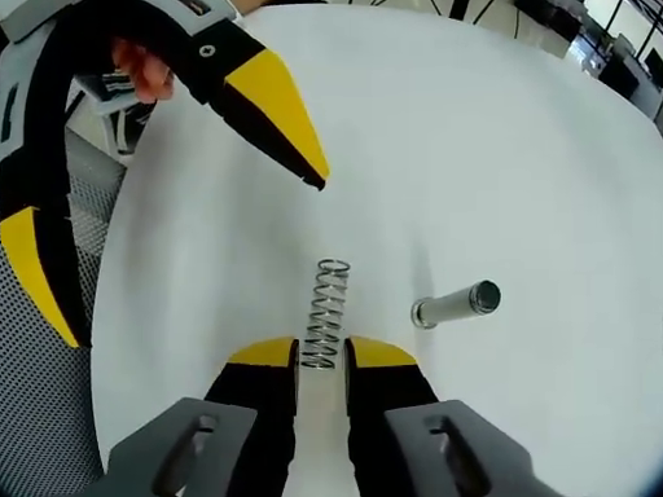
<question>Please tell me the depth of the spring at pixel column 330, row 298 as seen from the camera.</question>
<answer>Approx. 130 mm.</answer>
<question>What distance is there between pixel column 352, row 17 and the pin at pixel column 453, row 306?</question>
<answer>Approx. 318 mm.</answer>
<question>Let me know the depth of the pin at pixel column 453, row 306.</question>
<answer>Approx. 92 mm.</answer>
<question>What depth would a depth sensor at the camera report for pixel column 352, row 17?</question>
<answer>Approx. 233 mm.</answer>
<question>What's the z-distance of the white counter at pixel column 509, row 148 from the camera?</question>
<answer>Approx. 175 mm.</answer>
